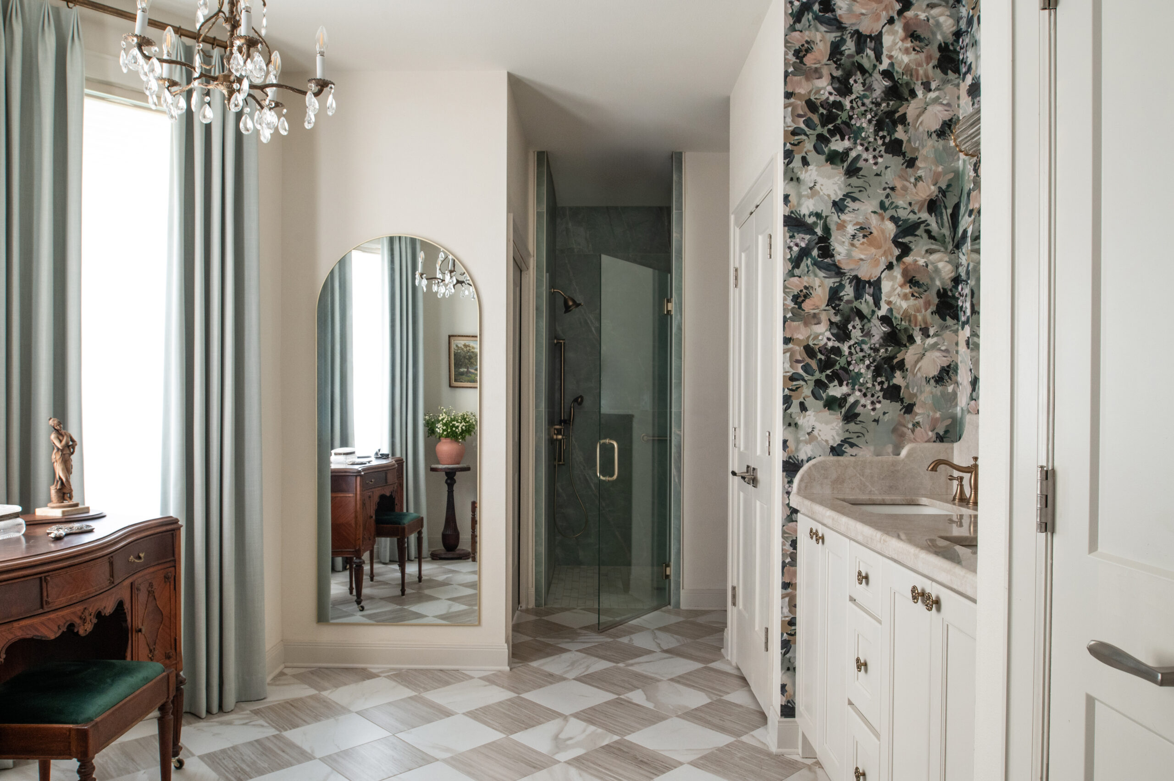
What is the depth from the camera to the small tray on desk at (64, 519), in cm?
206.6
